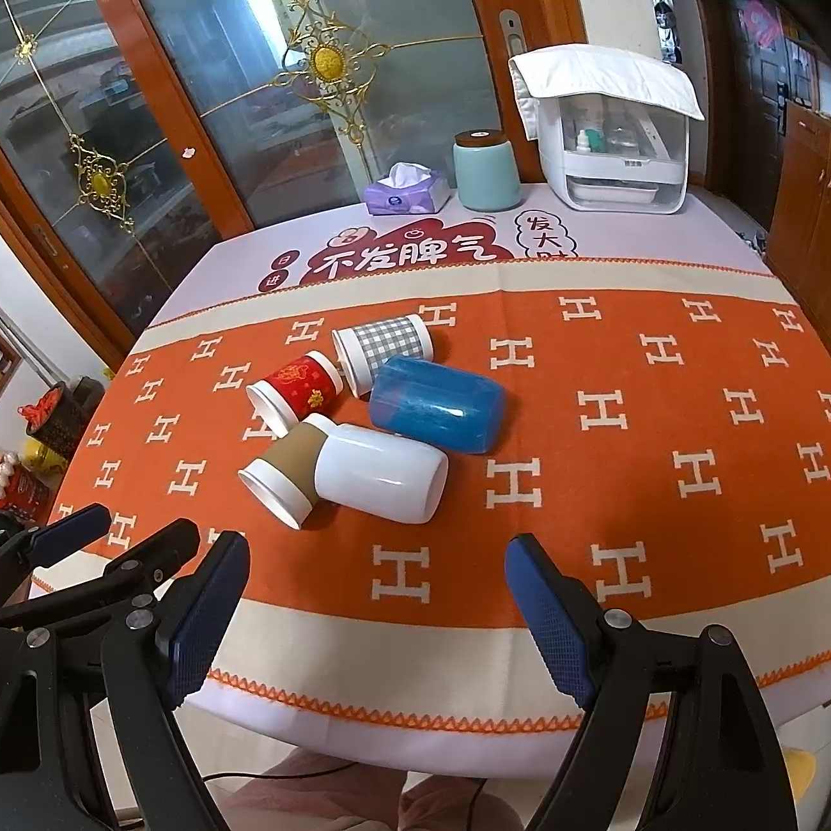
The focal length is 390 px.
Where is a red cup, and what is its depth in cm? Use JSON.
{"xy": [304, 385], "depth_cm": 37.0}
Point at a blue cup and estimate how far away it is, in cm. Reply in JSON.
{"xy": [429, 402], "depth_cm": 31.4}
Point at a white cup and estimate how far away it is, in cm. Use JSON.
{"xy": [393, 477], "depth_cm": 28.8}
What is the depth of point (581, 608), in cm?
8.0
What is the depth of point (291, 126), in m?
0.617
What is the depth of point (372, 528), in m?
0.327
